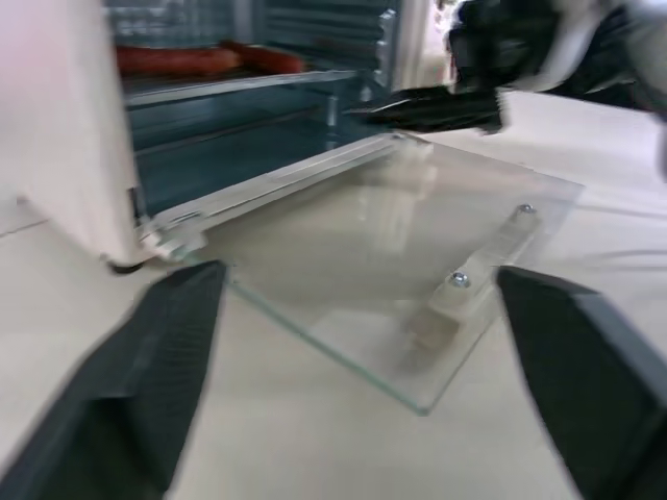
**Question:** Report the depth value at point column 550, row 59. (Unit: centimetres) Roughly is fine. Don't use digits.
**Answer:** Twenty-two centimetres

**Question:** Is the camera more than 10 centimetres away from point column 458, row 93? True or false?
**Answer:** True

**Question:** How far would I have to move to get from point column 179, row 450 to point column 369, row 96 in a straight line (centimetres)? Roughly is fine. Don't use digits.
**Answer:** Thirty-seven centimetres

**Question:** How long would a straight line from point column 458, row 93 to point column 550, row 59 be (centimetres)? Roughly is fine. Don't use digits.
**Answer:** Six centimetres

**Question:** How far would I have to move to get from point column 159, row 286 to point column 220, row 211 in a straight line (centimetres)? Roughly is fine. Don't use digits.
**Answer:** Sixteen centimetres

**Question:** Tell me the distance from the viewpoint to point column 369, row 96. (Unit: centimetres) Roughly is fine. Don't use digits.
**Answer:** Thirty-nine centimetres

